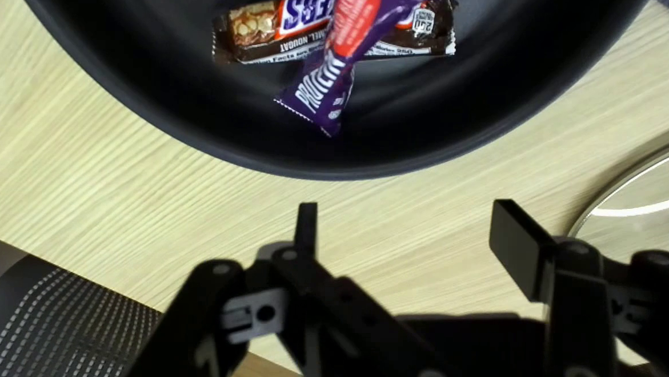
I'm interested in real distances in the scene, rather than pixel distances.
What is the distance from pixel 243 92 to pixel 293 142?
1.83 inches

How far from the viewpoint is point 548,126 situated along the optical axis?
0.30 metres

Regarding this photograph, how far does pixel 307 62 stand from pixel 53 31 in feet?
0.42

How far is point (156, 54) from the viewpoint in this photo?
0.25 metres

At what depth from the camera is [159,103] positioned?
0.23 meters

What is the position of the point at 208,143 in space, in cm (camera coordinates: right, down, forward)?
(-7.5, -2.7, 24.8)

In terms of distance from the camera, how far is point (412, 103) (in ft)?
0.90

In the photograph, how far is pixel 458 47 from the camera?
0.25 meters

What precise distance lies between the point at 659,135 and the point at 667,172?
0.04 m

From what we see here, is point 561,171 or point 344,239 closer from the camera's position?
point 561,171

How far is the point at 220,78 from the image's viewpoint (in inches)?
10.51

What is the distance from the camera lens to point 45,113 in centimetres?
31.9

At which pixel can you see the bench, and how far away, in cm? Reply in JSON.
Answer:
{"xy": [188, 205], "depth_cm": 38.4}

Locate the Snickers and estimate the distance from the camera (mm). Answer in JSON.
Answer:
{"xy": [296, 24], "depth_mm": 233}

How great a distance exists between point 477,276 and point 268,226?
22.1 centimetres

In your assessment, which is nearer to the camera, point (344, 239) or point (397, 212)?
point (397, 212)

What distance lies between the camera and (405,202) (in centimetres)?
36.5

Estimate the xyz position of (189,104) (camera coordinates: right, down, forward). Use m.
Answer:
(-0.088, -0.051, 0.253)

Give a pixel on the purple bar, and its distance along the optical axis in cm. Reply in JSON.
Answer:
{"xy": [353, 39], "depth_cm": 21.3}

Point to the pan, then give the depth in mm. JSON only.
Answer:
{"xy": [336, 162], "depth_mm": 268}

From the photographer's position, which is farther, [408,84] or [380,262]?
[380,262]
